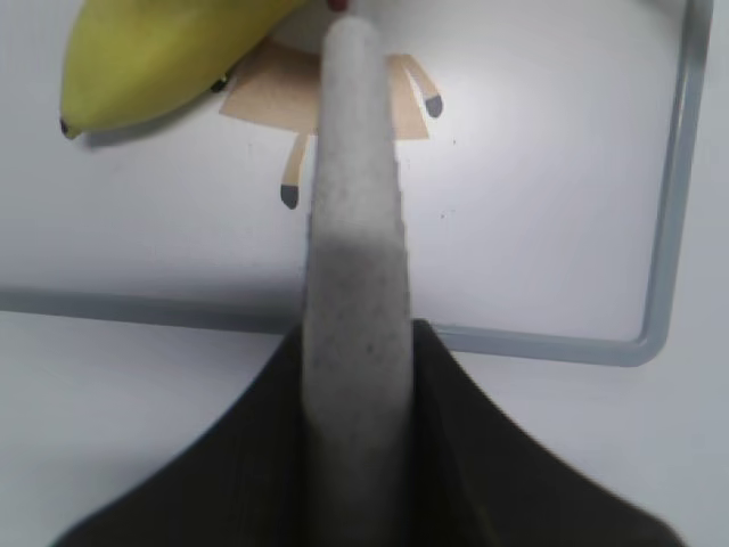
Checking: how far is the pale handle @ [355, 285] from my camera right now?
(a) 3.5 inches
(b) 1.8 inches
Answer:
(a)
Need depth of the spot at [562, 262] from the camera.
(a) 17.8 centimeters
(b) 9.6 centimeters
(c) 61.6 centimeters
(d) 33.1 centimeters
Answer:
(a)
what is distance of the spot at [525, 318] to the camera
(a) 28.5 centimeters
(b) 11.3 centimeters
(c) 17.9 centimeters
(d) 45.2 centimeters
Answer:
(c)
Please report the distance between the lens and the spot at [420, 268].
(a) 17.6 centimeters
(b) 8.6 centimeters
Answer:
(a)
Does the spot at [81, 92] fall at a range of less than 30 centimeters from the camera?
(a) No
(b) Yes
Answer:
(b)
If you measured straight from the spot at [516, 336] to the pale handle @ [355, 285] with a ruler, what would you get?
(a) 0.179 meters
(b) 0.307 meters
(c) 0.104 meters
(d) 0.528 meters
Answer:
(c)
